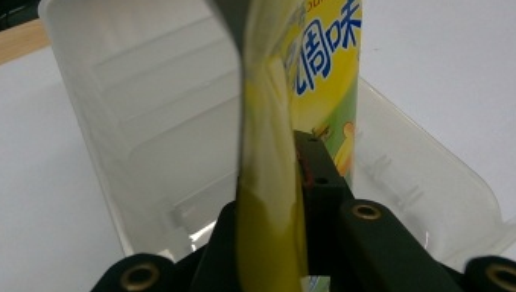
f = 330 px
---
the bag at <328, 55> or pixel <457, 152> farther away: pixel <457, 152>
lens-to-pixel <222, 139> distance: 9.0 inches
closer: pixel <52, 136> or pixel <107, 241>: pixel <107, 241>
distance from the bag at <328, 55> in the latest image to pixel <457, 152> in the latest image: 6.3 inches
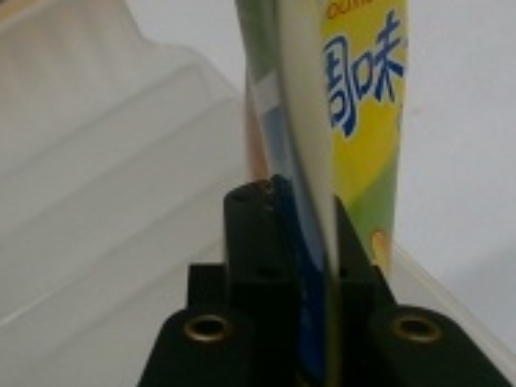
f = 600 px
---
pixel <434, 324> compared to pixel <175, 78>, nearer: pixel <434, 324>
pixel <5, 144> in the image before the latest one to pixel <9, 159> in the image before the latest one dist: 0.6 inches
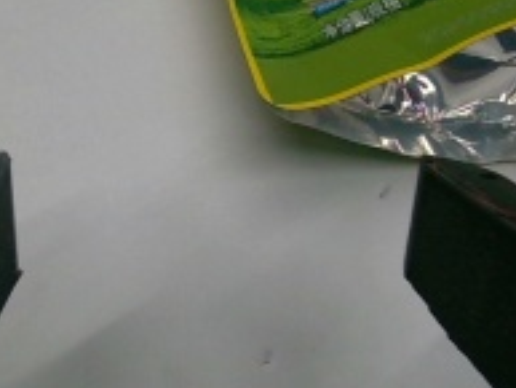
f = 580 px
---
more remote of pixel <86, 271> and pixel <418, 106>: pixel <418, 106>
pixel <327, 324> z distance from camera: 5.0 inches
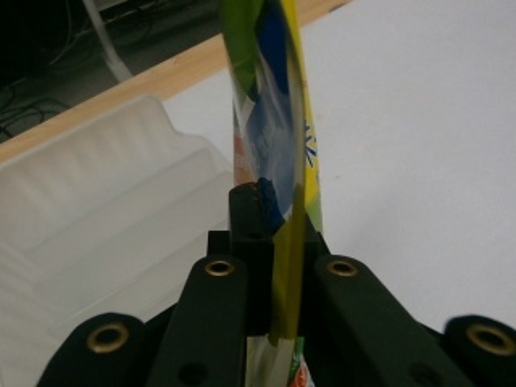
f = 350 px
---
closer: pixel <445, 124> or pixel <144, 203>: pixel <144, 203>
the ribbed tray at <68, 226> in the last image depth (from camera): 9.0 inches
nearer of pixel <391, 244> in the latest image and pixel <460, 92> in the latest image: pixel <391, 244> in the latest image
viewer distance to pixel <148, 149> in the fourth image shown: 9.3 inches
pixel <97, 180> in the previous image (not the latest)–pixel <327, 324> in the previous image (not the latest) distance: 2.5 inches
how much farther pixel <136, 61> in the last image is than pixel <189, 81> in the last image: 44.2 inches
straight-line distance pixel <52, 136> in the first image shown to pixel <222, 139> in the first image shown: 5.2 inches
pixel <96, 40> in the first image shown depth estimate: 8.5 inches
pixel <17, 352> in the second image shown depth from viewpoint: 9.2 inches
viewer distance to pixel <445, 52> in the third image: 5.2 inches
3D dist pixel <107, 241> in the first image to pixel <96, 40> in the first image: 5.1 inches
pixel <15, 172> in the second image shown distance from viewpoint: 9.8 inches
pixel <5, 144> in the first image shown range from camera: 9.6 inches
